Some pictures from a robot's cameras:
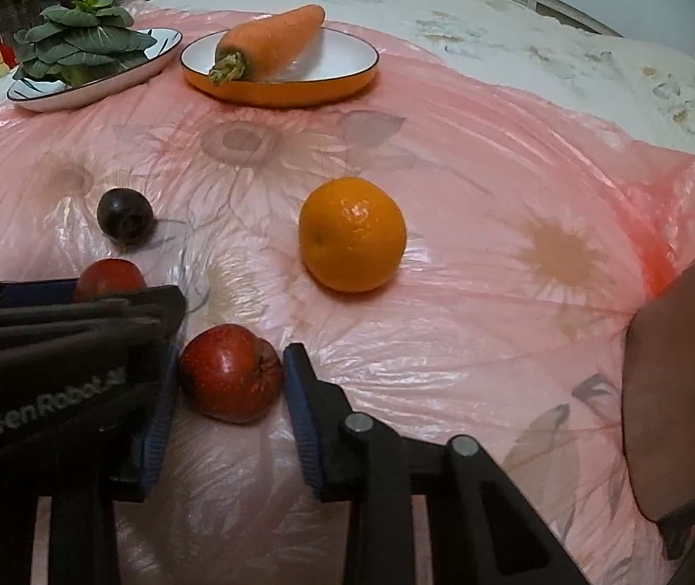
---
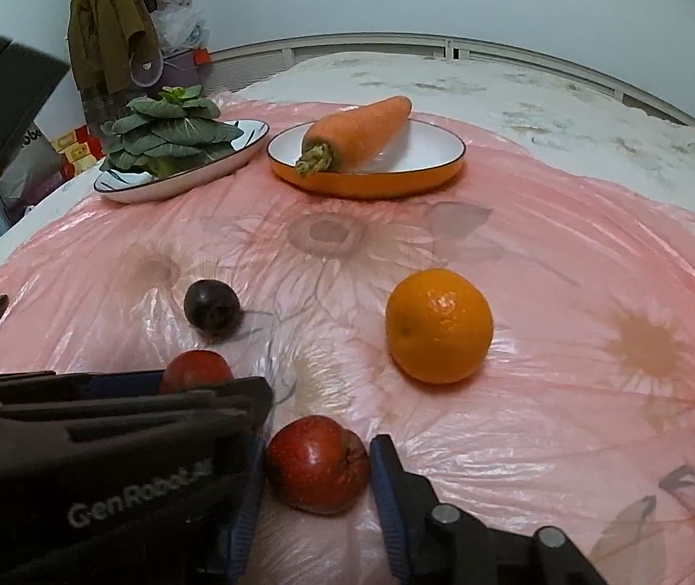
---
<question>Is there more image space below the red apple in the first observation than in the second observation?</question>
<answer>yes</answer>
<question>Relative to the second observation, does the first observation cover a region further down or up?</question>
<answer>down</answer>
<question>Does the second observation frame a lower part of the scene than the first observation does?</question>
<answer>no</answer>
